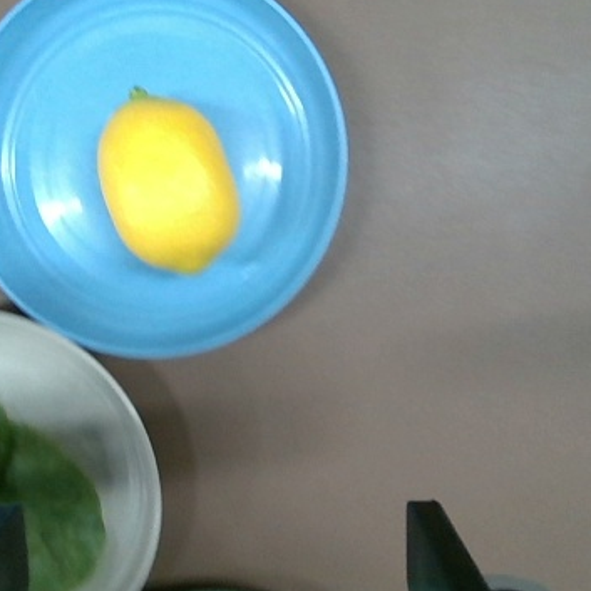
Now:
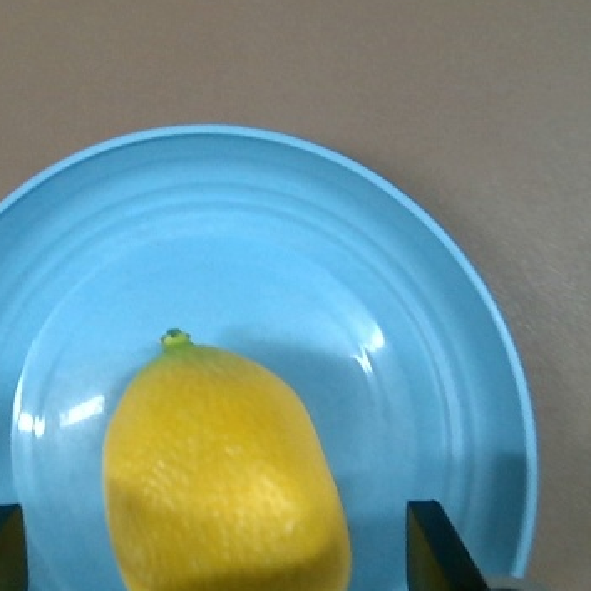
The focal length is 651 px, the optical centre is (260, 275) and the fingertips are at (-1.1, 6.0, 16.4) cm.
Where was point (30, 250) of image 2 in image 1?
[38, 38]
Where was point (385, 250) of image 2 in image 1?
[270, 44]
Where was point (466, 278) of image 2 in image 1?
[315, 63]
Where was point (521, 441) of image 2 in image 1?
[338, 152]
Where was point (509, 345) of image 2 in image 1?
[333, 97]
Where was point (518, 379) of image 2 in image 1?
[339, 121]
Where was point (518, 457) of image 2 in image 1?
[335, 162]
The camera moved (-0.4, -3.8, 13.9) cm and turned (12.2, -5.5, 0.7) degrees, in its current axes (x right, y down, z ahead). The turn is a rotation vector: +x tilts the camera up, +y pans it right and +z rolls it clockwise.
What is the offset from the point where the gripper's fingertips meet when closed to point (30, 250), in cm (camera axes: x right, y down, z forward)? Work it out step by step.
Match in image 1: (38, 38)
Lens distortion: small
With the camera's turn undone = (38, 38) rotated by (-12.2, 5.5, -0.7) degrees = (113, 192)
Parallax in x = 113 − 30 = 83 px
Pixels from centre = 113 − 260 = -147 px
Depth = (focal length × move right − pixels from centre × move ahead) / parallax = (651 × (-0.4) − (-147) × 13.9) / 83 = (-260.4 − (-2043.3)) / 83 = 1782.9 / 83 = 21.5 cm
Right of the camera = (x − centre x) × depth / focal length = (30 − 260) × 21.5 / 651 = -7.6 cm
Down from the camera = (y − centre y) × depth / focal length = (250 − 275) × 21.5 / 651 = -0.8 cm
Offset = (right, down, depth) − fingertips = (-7.6, -0.8, 21.5) − (-1.1, 6.0, 16.4) = (-6.5, -6.8, 5.1) cm
Between the fingers? no
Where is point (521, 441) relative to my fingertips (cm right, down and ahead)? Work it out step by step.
Match in image 1: (338, 152)
Lens distortion: small
With the camera's turn undone = (338, 152) rotated by (-12.2, 5.5, -0.7) degrees = (400, 290)
Parallax in y = 290 − 441 = -151 px
Pixels from centre = 290 − 275 = 15 px
Depth = (focal length × move down − pixels from centre × move ahead) / parallax = (651 × (-3.8) − 15 × 13.9) / (-151) = (-2473.8 − 208.5) / (-151) = -2682.3 / (-151) = 17.8 cm
Right of the camera = (x − centre x) × depth / focal length = (521 − 260) × 17.8 / 651 = 7.1 cm
Down from the camera = (y − centre y) × depth / focal length = (441 − 275) × 17.8 / 651 = 4.5 cm
Offset = (right, down, depth) − fingertips = (7.1, 4.5, 17.8) − (-1.1, 6.0, 16.4) = (8.2, -1.5, 1.4) cm
Between the fingers? no
